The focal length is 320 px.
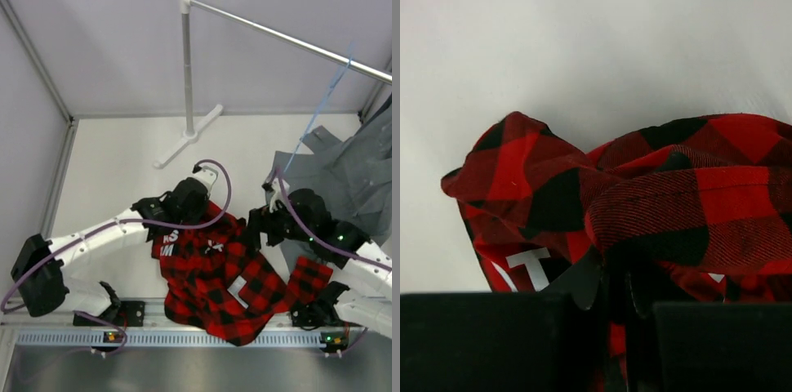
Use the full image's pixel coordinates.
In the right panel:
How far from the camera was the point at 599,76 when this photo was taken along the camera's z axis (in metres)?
0.271

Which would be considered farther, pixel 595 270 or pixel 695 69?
pixel 695 69

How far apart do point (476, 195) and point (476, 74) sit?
160mm

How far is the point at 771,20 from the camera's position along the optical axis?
249 mm

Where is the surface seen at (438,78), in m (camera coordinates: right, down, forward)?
(-0.140, -0.105, 0.291)

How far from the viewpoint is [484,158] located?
0.601ft

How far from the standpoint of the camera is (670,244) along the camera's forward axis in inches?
4.04

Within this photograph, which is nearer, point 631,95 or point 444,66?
point 631,95

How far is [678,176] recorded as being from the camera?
11.3 centimetres

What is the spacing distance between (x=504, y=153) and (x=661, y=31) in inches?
6.93

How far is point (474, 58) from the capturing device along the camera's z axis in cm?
28.5

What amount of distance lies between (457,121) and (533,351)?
0.974 ft

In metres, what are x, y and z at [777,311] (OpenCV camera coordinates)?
(0.019, 0.012, 0.032)

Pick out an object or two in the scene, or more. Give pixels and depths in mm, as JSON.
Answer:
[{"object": "plaid cloth", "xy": [691, 188], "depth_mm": 112}]

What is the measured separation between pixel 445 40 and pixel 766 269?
31.0 cm

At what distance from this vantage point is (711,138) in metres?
0.182

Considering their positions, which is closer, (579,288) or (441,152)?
(579,288)

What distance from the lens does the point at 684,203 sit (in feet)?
0.357
